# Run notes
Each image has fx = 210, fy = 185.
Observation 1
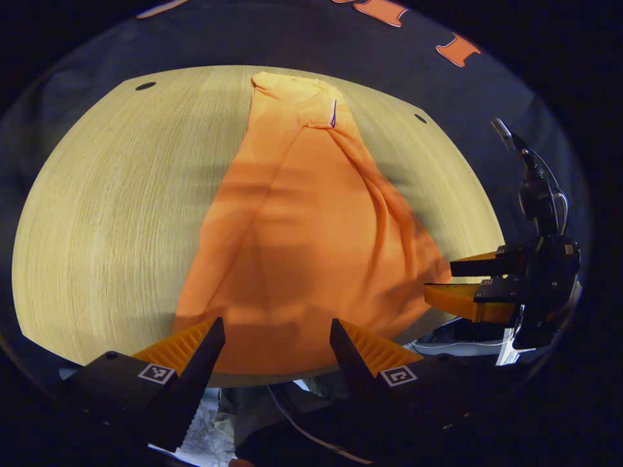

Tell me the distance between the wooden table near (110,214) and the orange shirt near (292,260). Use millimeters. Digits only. 205
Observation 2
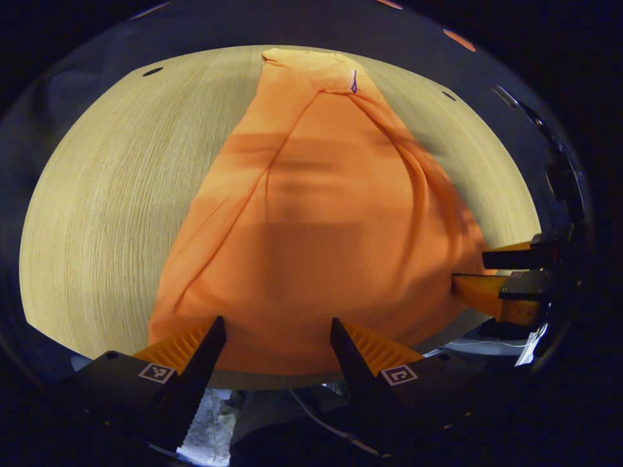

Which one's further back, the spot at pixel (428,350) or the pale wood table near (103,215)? spot at pixel (428,350)
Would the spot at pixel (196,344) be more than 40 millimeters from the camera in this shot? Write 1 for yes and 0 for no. 1
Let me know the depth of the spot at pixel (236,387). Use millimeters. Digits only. 118
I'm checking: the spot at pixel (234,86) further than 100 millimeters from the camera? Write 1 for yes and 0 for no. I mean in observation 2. 1
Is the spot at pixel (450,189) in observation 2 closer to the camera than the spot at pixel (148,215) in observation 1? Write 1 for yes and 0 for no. 0
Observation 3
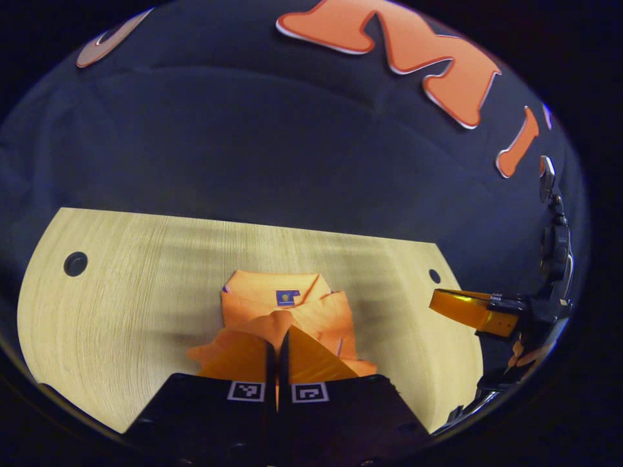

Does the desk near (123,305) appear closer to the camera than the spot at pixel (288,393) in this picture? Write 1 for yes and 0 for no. 0
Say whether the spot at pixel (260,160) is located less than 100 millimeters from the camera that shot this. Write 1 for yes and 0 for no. 0
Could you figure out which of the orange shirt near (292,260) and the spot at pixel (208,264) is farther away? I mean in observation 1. orange shirt near (292,260)
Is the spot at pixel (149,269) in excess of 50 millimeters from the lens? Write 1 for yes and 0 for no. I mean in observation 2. 1
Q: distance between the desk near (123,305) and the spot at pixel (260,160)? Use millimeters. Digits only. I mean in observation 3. 317
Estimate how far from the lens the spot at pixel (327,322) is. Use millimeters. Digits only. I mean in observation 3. 305
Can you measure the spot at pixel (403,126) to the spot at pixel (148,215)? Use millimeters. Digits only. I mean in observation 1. 548
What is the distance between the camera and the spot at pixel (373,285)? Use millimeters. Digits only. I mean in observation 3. 405
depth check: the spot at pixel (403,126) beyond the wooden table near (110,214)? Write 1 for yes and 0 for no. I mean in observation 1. 1
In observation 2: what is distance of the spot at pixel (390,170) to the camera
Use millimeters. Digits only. 197
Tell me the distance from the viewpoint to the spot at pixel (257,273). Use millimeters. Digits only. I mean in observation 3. 329
